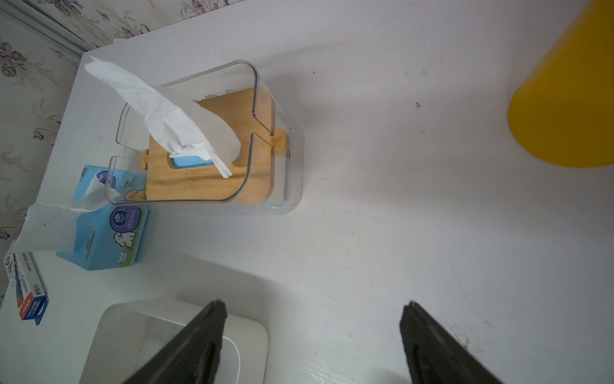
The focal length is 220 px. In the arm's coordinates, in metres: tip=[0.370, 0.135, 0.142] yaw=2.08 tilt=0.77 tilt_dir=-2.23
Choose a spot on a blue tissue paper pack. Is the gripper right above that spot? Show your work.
Blue tissue paper pack: at (109, 228)
Going straight down, the gripper lands at: (357, 275)
Gap right in the image ≈ -0.335 m
Gap up in the image ≈ 0.048 m
Image right, in the arm's axes = (cos(yaw), sin(yaw)) = (cos(2.08), sin(2.08)) = (-0.487, 0.873)
Image up, in the arm's axes = (-sin(yaw), cos(yaw)) = (-0.873, -0.487)
Move = gap right · image right + gap up · image up = -0.335 · (-0.487, 0.873) + 0.048 · (-0.873, -0.487) = (0.121, -0.316) m
New position = tip + move = (0.370, 0.135) + (0.121, -0.316) = (0.491, -0.181) m
Length of the move = √(0.121² + (-0.316)²) = 0.338 m
Lined up (within 0.02 m)? 0.338 ≥ 0.02, so no
